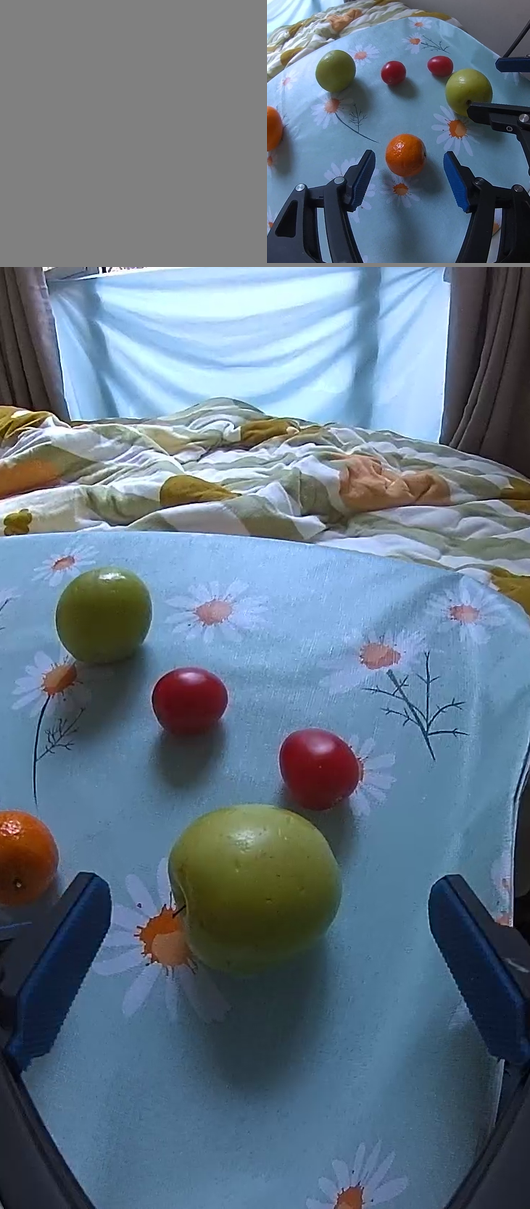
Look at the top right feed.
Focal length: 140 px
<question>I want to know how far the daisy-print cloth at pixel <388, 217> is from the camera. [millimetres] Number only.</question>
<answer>119</answer>
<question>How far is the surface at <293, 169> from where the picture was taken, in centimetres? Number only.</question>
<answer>13.4</answer>
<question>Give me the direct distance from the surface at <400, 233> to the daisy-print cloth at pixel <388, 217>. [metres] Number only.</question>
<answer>0.020</answer>
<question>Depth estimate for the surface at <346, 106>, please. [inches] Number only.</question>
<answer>6.5</answer>
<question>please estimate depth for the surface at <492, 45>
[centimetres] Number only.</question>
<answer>48.4</answer>
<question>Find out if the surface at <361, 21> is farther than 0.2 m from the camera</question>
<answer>yep</answer>
